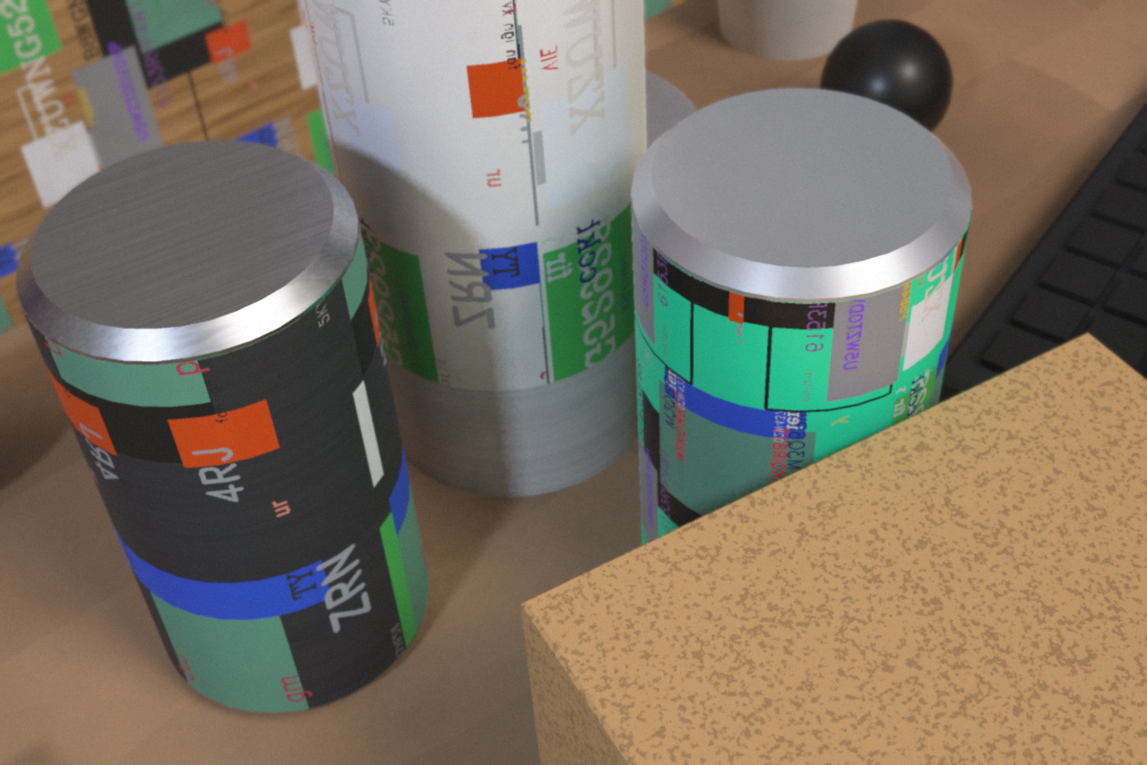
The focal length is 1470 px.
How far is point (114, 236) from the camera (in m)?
0.282
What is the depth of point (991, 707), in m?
0.238
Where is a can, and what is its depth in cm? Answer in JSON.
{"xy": [236, 415], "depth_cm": 27.4}
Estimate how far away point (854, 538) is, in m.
0.264
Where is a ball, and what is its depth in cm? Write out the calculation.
Location: (893, 69)
Edges: (836, 44), (952, 90)
Span in the image = √((952 - 836)² + (90 - 44)²) = 125 px
Real span ≈ 4.0 cm
Depth = focal length · real span / span in the image = 1470 · 4.0 / 125 = 47.0 cm
